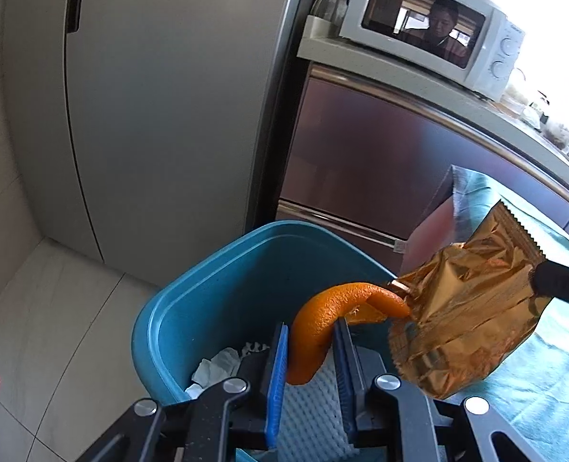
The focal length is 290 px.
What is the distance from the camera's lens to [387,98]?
47.7cm

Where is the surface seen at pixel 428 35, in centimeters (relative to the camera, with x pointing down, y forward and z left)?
(-47.5, 52.2, -32.5)

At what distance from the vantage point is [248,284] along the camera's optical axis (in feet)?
0.879

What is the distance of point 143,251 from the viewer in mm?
790

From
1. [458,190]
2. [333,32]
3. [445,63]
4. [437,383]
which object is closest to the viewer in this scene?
[437,383]

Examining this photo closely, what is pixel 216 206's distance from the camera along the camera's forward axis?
2.038ft

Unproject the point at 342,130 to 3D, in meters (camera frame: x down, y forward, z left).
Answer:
(-0.198, 0.545, -0.110)

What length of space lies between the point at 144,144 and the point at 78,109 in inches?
9.04

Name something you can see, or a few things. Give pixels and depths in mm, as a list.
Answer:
- orange peel (329, 322): 117 mm
- gold wrapper (458, 317): 121 mm
- blue bin (190, 308): 214 mm

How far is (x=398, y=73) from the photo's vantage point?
0.443 m

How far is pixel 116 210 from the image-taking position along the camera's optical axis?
2.336 feet

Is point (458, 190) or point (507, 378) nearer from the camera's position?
point (507, 378)

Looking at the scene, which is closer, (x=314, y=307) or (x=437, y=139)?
(x=314, y=307)

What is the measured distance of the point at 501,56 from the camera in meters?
0.480

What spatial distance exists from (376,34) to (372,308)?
68.4 centimetres

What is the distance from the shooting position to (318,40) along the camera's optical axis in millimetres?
452

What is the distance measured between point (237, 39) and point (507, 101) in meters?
0.774

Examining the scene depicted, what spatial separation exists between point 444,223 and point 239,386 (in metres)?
0.383
